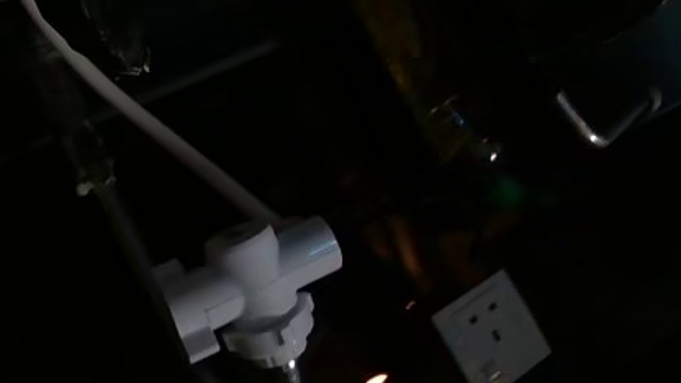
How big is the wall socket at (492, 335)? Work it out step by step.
Physical span ≈ 7.8 cm
Endpoints: (468, 293), (517, 378)
Apparent span = √((517 − 468)² + (378 − 293)²) = 98 px
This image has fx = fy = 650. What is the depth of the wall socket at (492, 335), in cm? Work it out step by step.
Distance = focal length × physical span ÷ apparent span = 650 × 7.8 ÷ 98 = 51.7 cm
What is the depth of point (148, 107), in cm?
52.4
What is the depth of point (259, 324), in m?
0.284
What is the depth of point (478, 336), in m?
0.528
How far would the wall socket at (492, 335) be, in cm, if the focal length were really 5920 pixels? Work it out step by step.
Distance = focal length × physical span ÷ apparent span = 5920 × 7.8 ÷ 98 = 471.2 cm
